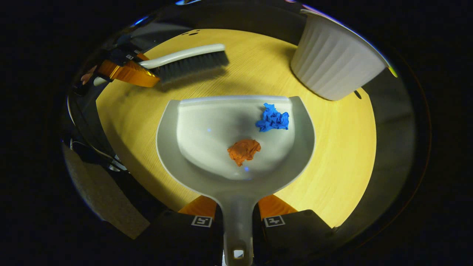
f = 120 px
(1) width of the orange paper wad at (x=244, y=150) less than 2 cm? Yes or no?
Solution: no
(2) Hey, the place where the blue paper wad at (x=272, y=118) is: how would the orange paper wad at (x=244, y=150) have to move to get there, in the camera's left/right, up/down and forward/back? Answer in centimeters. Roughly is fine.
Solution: 4 cm to the right / 5 cm up / 0 cm forward
